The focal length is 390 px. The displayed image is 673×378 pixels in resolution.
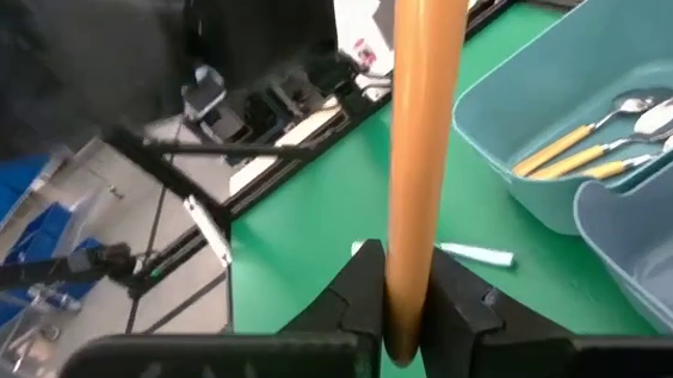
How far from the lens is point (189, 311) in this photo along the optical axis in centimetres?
234.5

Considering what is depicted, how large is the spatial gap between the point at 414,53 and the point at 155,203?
406.4 cm

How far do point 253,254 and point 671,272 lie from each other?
578 mm

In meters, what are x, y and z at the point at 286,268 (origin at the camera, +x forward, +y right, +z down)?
(0.611, -0.076, 0.125)

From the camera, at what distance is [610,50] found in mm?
428

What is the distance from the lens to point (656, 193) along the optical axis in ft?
0.960

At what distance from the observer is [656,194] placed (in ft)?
0.962

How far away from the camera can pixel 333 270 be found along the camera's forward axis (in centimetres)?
54.6

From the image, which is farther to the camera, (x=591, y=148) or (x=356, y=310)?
(x=591, y=148)

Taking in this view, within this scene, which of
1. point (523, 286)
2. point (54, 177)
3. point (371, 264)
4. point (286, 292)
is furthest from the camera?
point (54, 177)

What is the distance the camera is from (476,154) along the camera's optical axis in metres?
0.522

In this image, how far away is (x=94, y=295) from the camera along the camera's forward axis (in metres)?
3.357

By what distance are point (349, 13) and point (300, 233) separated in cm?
193.4

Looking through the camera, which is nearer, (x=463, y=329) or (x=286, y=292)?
(x=463, y=329)

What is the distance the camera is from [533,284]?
0.366 metres

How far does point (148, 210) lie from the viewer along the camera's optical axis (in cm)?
374.1

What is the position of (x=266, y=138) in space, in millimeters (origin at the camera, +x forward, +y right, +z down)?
(2932, -517, -375)

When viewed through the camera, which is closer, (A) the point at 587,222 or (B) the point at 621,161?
(A) the point at 587,222

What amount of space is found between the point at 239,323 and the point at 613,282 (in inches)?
19.35

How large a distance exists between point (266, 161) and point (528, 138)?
1.929ft

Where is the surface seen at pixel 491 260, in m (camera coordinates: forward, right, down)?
(0.399, 0.164, 0.076)

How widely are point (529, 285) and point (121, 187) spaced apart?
509.8 centimetres

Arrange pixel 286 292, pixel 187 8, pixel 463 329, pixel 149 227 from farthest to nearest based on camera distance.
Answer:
pixel 149 227 > pixel 286 292 > pixel 187 8 > pixel 463 329
